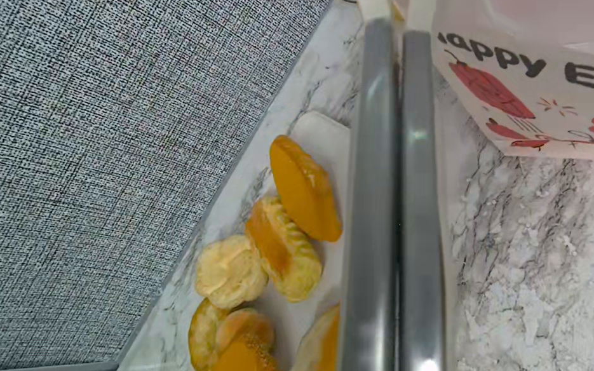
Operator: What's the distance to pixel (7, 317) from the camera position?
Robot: approx. 71.4 cm
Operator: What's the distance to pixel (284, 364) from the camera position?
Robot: approx. 53.3 cm
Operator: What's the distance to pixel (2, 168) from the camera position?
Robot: approx. 61.1 cm
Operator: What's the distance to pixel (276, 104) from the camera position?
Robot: approx. 63.8 cm
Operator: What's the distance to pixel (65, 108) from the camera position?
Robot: approx. 60.9 cm
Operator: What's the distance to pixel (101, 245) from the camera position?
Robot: approx. 72.8 cm
